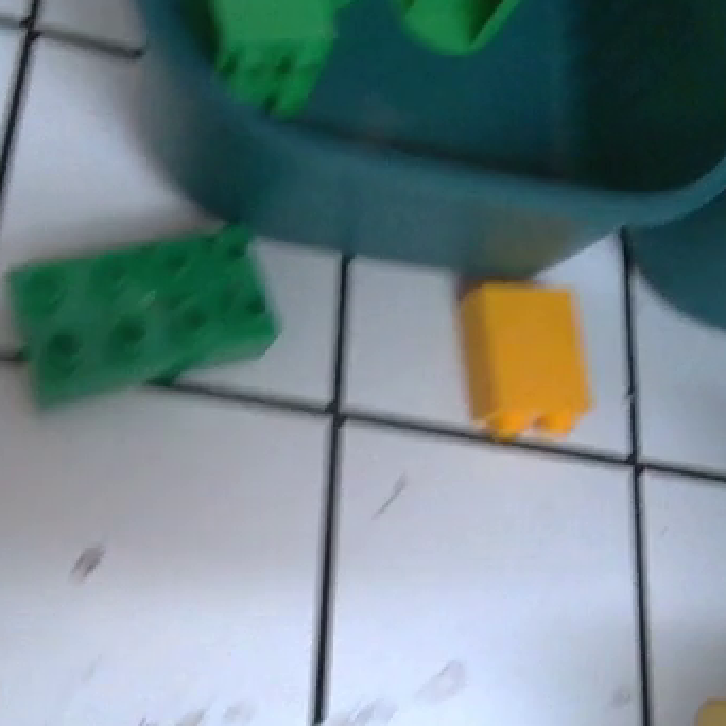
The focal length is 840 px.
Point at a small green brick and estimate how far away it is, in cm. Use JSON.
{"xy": [111, 321], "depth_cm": 20.3}
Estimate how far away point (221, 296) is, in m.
0.212
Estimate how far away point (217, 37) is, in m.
0.221
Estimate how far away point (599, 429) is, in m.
0.259
